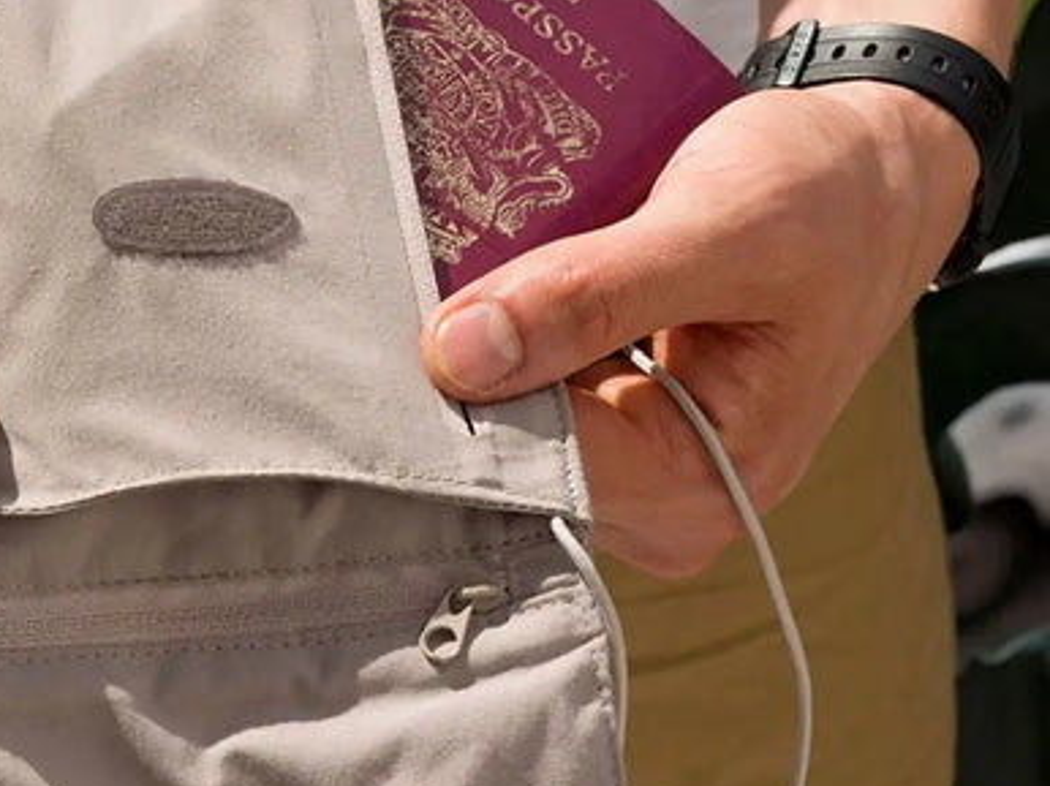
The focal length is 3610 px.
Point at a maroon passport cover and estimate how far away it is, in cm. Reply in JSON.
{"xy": [518, 58], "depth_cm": 71.6}
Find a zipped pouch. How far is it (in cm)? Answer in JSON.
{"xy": [205, 447], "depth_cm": 67.2}
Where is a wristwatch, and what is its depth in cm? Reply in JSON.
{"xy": [928, 80], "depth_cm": 72.8}
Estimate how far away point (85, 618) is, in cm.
67.3
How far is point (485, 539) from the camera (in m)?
0.68
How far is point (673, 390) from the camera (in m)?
0.70
